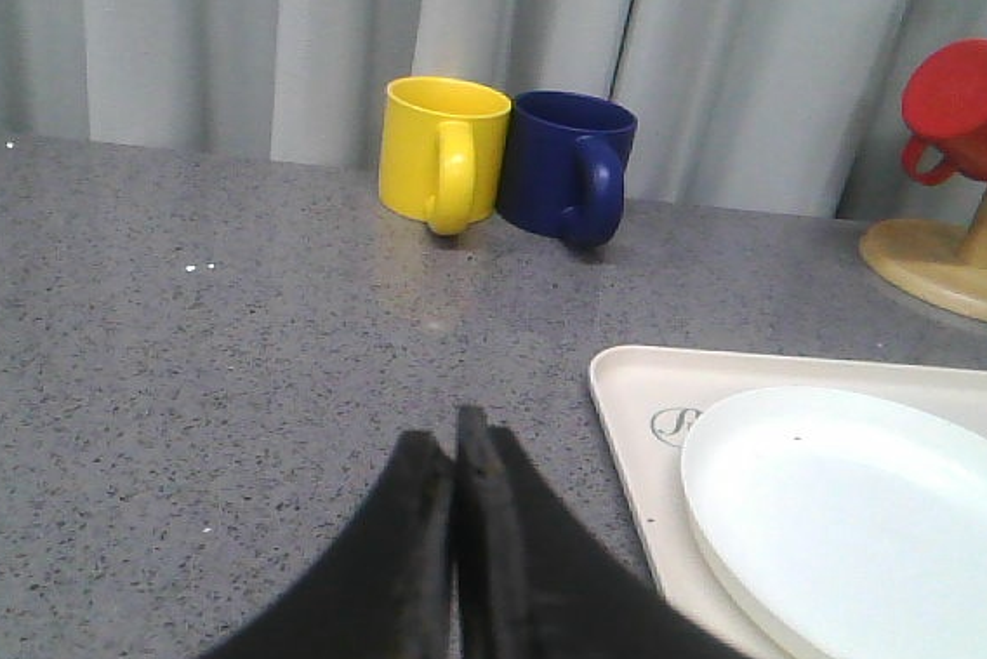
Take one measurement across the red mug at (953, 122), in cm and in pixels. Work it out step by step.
True span ≈ 8.0 cm
Endpoints: (953, 42), (953, 171)
Apparent span = 171 − 42 = 129 px
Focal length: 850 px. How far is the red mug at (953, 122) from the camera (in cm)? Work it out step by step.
Depth = focal length × true span ÷ apparent span = 850 × 8.0 ÷ 129 = 52.7 cm
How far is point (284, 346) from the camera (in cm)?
44.2
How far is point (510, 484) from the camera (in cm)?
10.0
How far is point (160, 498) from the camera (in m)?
0.338
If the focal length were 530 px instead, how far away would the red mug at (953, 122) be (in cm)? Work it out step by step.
Depth = focal length × true span ÷ apparent span = 530 × 8.0 ÷ 129 = 32.9 cm
